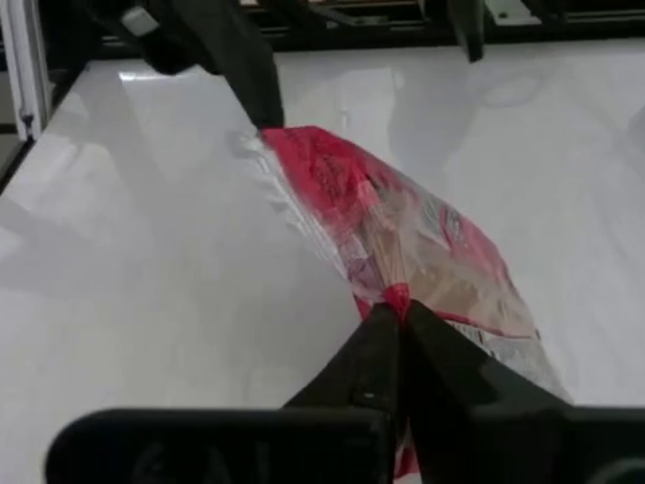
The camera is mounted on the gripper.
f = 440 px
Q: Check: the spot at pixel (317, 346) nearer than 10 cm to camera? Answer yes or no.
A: No
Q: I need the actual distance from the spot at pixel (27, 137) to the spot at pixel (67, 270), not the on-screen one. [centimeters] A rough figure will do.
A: 16
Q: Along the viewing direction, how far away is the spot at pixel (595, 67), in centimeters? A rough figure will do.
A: 36
